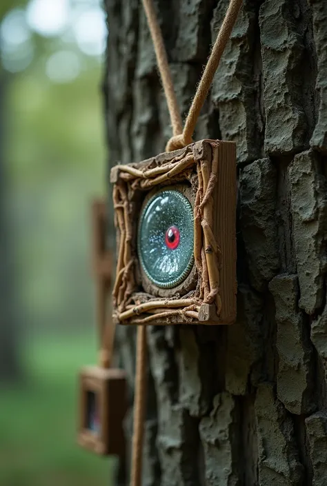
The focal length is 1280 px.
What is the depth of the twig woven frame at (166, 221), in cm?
77.9
